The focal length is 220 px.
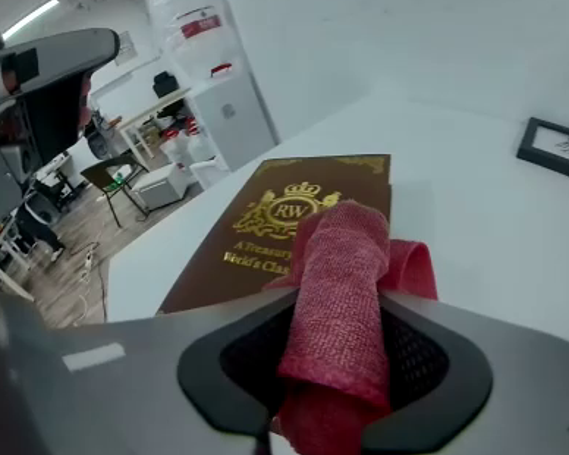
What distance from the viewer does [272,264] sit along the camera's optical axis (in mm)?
157

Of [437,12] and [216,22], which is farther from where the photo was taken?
[216,22]

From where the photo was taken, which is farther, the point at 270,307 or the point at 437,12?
the point at 437,12

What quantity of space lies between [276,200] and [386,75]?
37.6cm

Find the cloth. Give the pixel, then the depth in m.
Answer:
(342, 291), 0.084 m

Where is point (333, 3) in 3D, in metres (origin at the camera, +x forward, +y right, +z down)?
(0.312, 0.077, -0.469)

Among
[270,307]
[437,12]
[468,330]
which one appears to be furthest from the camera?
[437,12]

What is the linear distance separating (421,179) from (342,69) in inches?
15.65

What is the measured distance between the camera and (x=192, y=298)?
0.540 ft

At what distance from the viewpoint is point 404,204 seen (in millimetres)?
199

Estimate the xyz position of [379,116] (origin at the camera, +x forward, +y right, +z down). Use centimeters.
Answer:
(32.9, 16.2, -19.3)

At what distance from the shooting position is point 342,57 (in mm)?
405

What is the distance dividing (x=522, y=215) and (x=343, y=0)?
497 mm

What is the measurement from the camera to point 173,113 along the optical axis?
11.531 ft

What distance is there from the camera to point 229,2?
0.626 meters

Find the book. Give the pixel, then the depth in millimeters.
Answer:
(260,213), 198 millimeters

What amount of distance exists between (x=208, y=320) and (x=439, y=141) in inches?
12.42

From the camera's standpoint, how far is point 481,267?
0.429 feet

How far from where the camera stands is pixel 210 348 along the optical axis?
6.7cm
